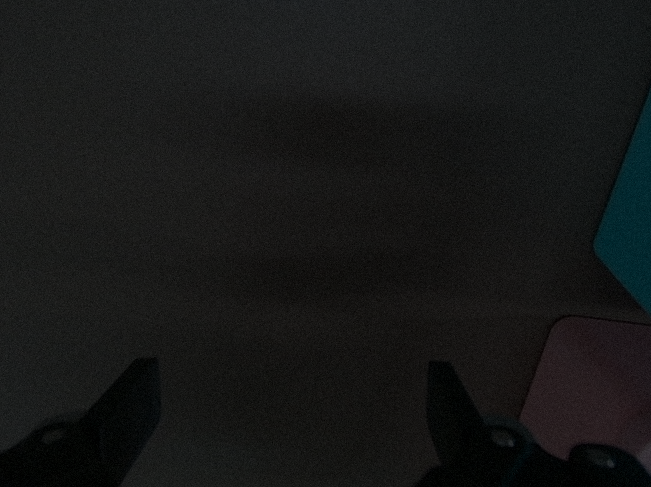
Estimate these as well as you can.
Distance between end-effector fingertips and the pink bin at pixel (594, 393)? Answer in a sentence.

The separation between the fingertips and the pink bin at pixel (594, 393) measures 16.1 cm.

